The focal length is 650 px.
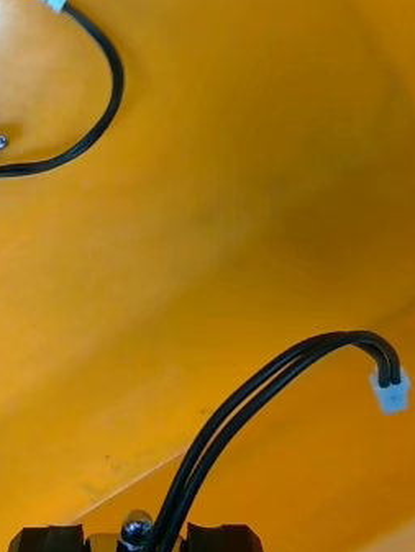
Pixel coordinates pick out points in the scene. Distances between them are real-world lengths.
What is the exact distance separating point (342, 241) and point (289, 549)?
0.092 meters

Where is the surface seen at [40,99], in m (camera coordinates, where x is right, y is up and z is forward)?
(-0.046, 0.049, 0.172)

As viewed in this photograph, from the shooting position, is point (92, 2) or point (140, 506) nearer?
point (92, 2)

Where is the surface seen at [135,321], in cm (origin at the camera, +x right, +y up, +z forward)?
(-2.4, -1.5, 20.8)

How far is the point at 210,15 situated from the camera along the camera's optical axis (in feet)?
0.561

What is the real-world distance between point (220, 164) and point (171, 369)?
0.072 metres

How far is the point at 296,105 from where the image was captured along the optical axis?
186 mm

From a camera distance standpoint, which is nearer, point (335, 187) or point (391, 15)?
point (391, 15)

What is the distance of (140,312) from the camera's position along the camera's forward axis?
0.207m

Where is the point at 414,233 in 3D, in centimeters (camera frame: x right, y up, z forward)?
(6.5, 1.4, 21.1)

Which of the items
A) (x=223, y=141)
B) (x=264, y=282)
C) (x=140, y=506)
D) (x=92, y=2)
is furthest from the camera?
(x=140, y=506)

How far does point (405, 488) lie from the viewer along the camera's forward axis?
177 mm

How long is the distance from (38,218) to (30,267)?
16mm

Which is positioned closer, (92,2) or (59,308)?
(92,2)

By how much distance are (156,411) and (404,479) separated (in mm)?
83

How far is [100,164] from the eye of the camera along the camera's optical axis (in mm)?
184

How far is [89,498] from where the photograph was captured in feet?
0.773

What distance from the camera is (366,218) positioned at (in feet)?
0.674

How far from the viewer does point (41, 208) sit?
0.612 ft

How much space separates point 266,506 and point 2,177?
12.4 centimetres

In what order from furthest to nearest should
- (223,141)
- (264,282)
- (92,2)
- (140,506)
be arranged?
(140,506) → (264,282) → (223,141) → (92,2)

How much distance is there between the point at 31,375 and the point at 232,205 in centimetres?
8.6

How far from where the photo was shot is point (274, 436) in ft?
0.715
